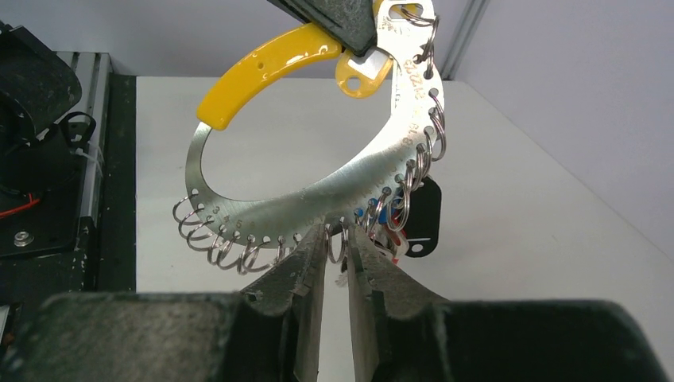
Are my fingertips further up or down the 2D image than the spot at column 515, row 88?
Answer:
Down.
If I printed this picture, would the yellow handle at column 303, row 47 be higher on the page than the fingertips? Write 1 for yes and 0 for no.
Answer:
1.
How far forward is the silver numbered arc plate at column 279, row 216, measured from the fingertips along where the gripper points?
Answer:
Approx. 0.8 cm.
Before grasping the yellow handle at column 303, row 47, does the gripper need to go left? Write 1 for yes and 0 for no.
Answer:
1
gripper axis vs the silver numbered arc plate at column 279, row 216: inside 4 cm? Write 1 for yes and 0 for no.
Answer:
1
